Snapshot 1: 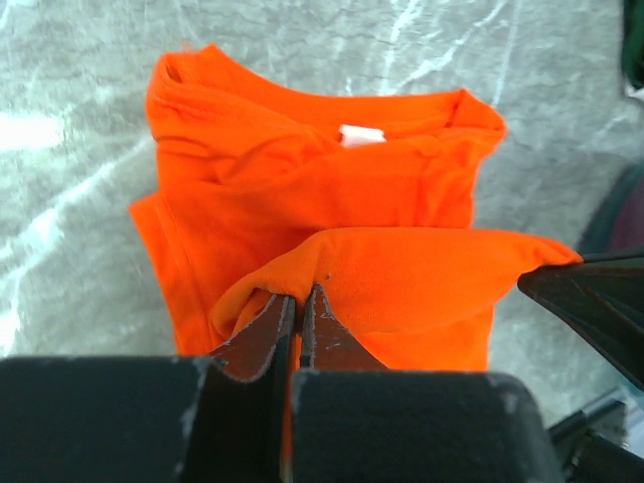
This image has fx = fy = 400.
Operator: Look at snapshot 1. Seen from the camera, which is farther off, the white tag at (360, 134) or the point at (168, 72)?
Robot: the white tag at (360, 134)
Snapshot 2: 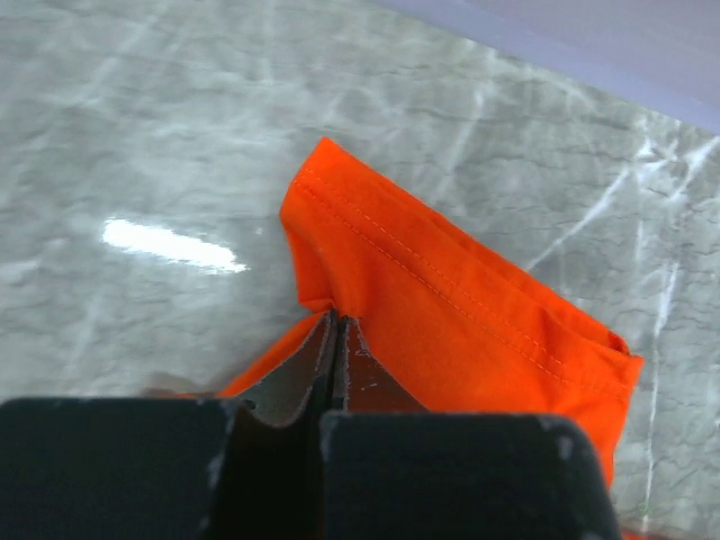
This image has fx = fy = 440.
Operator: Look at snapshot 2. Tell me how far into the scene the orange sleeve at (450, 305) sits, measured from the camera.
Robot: 16.1 centimetres
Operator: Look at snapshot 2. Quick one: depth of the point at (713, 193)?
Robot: 18.6 centimetres
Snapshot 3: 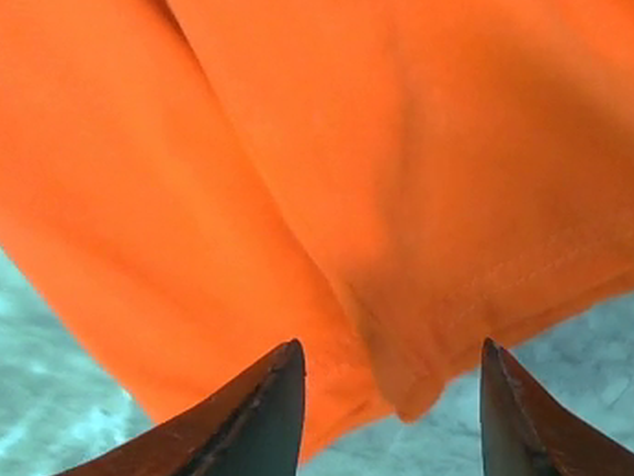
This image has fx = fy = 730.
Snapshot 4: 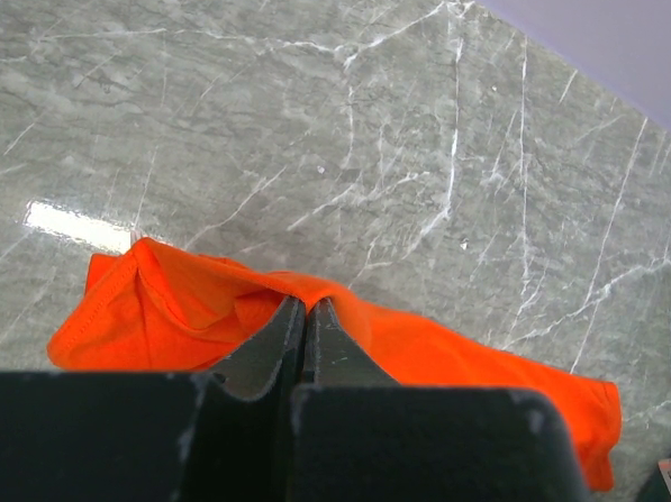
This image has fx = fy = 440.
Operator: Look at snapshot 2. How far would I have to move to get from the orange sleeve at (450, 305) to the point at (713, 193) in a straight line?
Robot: 12.9 centimetres
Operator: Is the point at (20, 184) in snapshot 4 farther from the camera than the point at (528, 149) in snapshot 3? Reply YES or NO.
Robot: YES
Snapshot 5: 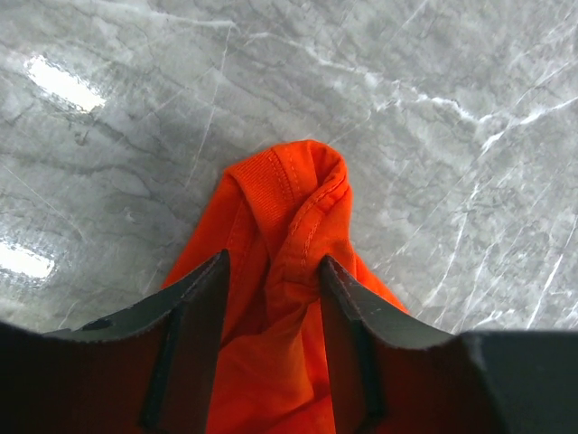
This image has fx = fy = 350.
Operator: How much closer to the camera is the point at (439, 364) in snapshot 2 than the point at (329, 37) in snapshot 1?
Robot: 6.8 centimetres
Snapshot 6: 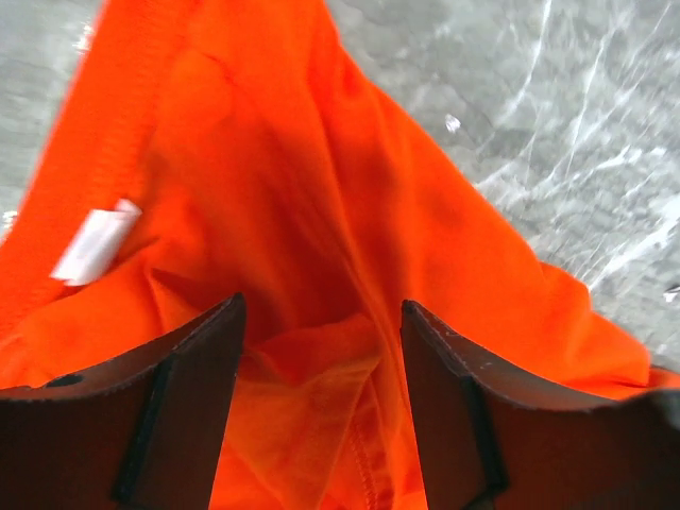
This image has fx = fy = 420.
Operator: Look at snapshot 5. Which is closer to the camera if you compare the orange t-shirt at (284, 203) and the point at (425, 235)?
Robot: the orange t-shirt at (284, 203)
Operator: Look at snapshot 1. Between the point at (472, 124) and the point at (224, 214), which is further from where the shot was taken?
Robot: the point at (472, 124)
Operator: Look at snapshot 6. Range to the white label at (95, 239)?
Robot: 13.4 centimetres
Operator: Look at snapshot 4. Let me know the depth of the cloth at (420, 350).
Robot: 40.7 centimetres
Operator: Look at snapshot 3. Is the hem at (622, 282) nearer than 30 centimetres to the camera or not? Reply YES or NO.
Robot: YES
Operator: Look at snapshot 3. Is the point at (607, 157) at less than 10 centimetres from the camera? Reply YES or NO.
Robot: NO
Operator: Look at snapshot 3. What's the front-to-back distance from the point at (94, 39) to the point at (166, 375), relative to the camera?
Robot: 2.9 centimetres
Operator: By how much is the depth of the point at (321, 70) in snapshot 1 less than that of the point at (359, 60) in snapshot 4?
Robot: 20.8 centimetres
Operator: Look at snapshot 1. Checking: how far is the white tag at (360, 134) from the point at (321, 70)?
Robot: 4.3 centimetres
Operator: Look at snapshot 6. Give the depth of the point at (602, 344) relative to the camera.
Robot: 20.4 centimetres
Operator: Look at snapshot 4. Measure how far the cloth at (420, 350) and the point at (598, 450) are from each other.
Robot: 27.6 centimetres
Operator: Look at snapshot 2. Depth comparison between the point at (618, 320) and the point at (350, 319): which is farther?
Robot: the point at (618, 320)
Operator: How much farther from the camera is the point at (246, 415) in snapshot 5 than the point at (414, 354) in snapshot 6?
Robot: 4.1 centimetres
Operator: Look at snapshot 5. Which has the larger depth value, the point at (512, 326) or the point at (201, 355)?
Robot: the point at (512, 326)
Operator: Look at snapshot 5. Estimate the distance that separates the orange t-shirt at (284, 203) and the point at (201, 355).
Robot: 6.8 centimetres
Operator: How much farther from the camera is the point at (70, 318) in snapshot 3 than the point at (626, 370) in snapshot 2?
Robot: 2.9 centimetres
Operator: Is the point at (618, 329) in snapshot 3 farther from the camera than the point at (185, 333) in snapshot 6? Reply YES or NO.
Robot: YES
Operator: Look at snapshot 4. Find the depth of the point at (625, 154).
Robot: 60.3 centimetres
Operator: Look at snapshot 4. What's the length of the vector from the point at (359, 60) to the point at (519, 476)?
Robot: 45.8 centimetres
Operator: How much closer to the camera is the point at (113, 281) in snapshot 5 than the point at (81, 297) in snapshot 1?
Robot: 4.4 centimetres
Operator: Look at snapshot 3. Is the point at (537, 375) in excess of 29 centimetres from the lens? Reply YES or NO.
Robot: NO
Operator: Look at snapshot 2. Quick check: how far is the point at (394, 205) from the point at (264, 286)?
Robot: 5.4 centimetres
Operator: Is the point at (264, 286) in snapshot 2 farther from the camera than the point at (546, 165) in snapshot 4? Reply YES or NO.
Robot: NO
